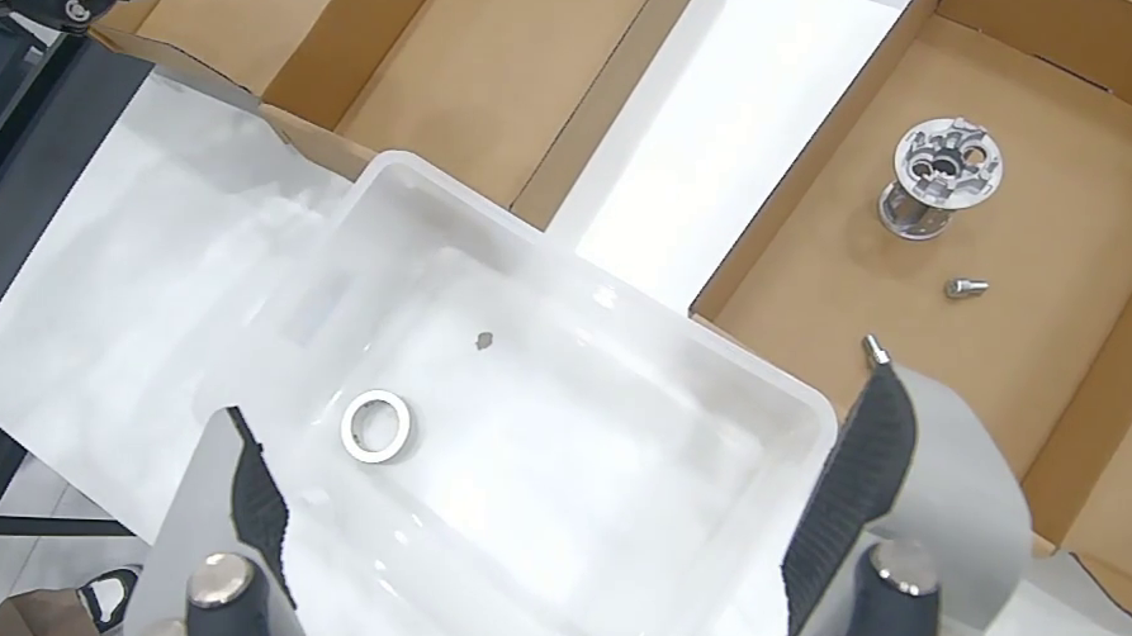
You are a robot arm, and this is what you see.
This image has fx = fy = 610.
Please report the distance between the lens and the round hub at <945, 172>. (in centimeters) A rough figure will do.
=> 34 centimeters
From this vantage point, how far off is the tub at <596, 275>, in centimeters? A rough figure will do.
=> 33 centimeters
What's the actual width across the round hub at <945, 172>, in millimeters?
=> 54 millimeters
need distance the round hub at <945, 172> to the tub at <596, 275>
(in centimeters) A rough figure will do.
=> 21 centimeters
